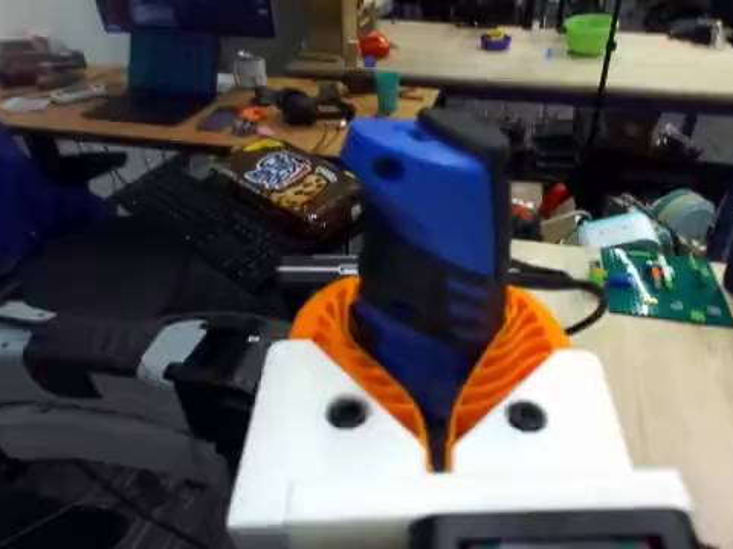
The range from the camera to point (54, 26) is 2.11 m.
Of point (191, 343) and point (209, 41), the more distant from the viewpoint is point (209, 41).
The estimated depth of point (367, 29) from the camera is 2.47 m.
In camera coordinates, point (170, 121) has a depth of 1.66 m.
